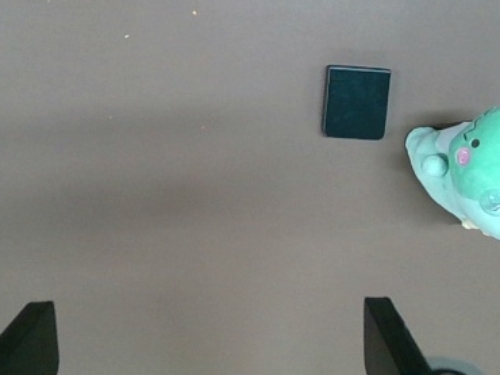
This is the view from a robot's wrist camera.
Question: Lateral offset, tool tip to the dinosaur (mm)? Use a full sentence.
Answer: In the left-right direction, the dinosaur is displaced from the claw by 230 mm right.

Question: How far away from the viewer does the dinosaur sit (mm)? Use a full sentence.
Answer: By my estimate, the dinosaur is 455 mm from the camera.

